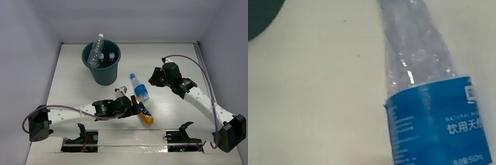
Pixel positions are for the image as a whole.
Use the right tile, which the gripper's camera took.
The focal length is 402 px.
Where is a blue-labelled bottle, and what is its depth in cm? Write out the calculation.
Location: (431, 128)
Edge pixels: (387, 97), (469, 77)
Apparent size = √((469 - 387)² + (97 - 77)²) = 84 px
Real size ≈ 5.9 cm
Distance from the camera = focal length · real size / apparent size = 402 · 5.9 / 84 = 28.2 cm
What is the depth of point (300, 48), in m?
0.37
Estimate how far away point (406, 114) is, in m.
0.27
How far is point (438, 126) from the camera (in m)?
0.27
